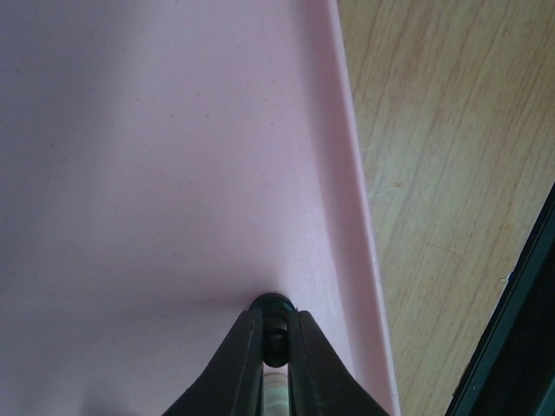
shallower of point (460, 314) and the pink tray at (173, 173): The pink tray at (173, 173)
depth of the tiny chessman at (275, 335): 0.091 m
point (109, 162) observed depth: 0.092 m
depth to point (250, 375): 0.069 m
